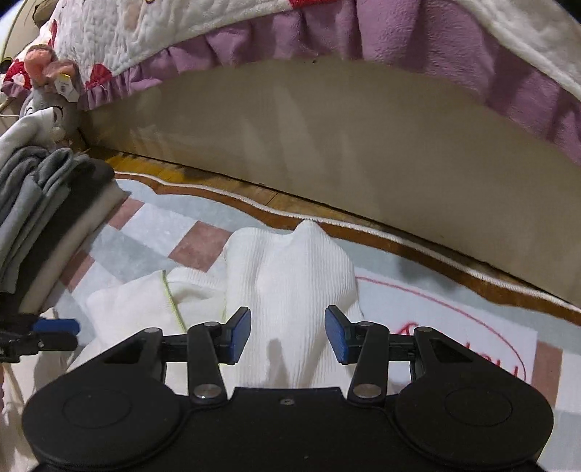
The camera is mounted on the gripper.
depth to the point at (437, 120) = 17.4 centimeters
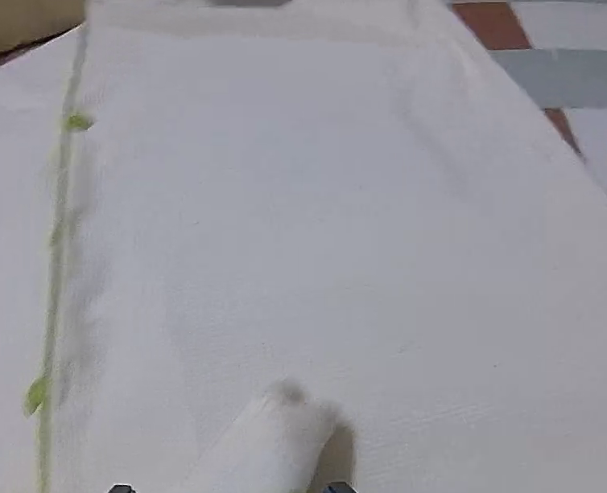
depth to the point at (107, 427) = 22.4 centimeters
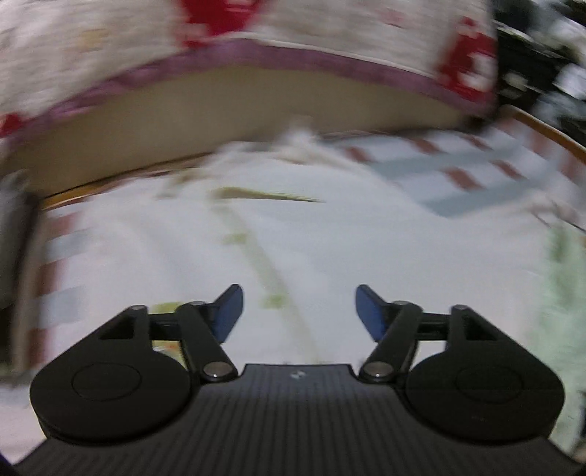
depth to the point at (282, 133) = 57.3 centimeters
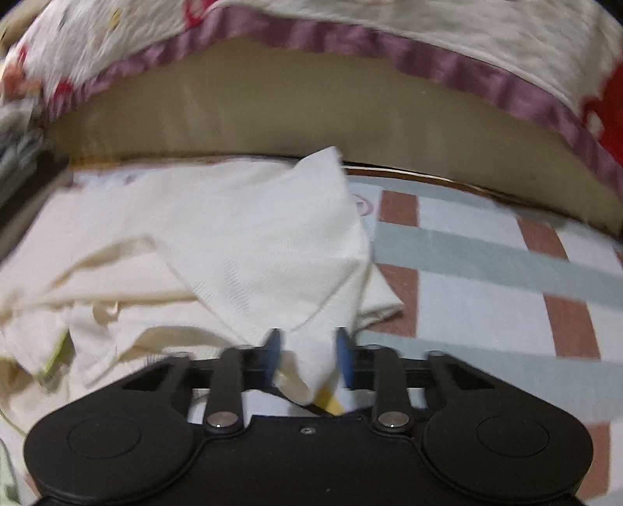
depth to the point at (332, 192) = 28.9 centimeters
